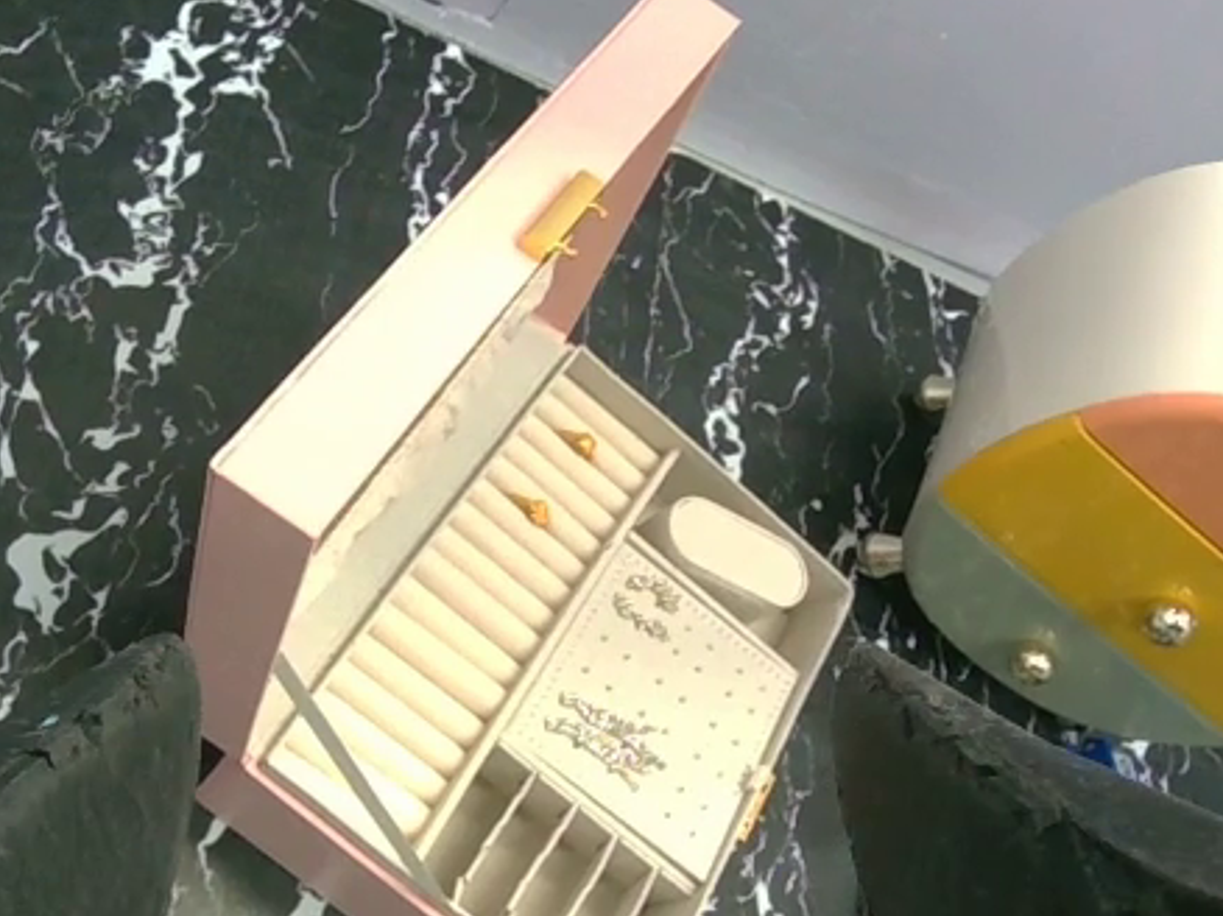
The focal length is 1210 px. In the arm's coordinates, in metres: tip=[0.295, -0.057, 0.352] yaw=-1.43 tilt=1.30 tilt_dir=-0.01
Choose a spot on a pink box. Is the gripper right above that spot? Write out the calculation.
Pink box: pixel (515, 618)
Spot straight below the gripper: (85, 897)
Gap right in the image ≈ 0.137 m
Gap up in the image ≈ 0.104 m
Image right, in the arm's axes = (cos(yaw), sin(yaw)) = (cos(-1.43), sin(-1.43)) = (0.140, -0.990)
Image up, in the arm's axes = (-sin(yaw), cos(yaw)) = (0.990, 0.140)
Move = gap right × image right + gap up × image up = 0.137 × (0.140, -0.990) + 0.104 × (0.990, 0.140) = (0.122, -0.121) m
Target = tip + move = (0.295, -0.057) + (0.122, -0.121) = (0.417, -0.178) m
Length of the move = √(0.122² + (-0.121)²) = 0.172 m
Lined up (within 0.02 m)? 0.172 ≥ 0.02, so no
